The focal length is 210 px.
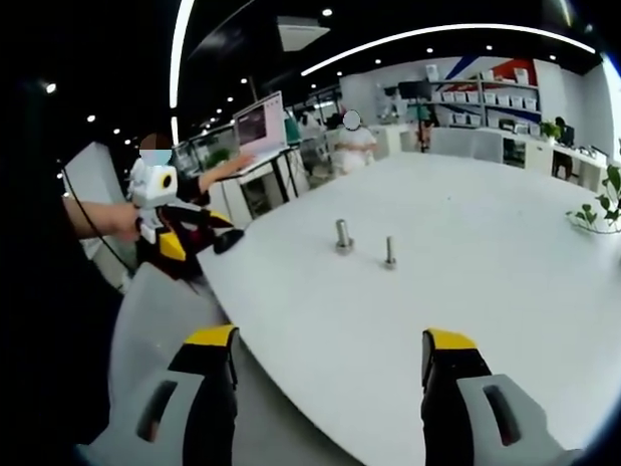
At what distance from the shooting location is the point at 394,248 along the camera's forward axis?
382 mm

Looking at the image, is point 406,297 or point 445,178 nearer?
point 406,297

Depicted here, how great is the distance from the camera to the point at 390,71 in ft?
11.889

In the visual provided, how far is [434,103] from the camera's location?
365.8 cm

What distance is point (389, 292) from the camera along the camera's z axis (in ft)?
0.962

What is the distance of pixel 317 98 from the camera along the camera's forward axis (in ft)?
14.435

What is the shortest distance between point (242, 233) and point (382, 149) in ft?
10.993

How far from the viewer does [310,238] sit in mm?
491

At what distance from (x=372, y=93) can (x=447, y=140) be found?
4165mm

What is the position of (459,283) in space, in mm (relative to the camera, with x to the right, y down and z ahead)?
(227, 76, 261)

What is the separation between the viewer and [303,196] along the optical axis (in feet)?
2.517

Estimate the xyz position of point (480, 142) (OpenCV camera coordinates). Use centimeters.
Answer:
(85.7, -47.9, 75.9)

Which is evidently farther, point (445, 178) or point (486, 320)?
point (445, 178)

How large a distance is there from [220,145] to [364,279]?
4.675m

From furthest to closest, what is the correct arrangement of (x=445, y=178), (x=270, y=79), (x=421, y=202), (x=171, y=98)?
(x=171, y=98)
(x=270, y=79)
(x=445, y=178)
(x=421, y=202)

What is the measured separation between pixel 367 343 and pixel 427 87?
431.7 cm

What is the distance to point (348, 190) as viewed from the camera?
2.345 ft

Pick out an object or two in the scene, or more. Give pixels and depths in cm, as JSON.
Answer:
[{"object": "small bolt", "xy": [390, 257], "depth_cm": 33.2}, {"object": "large bolt", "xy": [343, 235], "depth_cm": 39.1}]
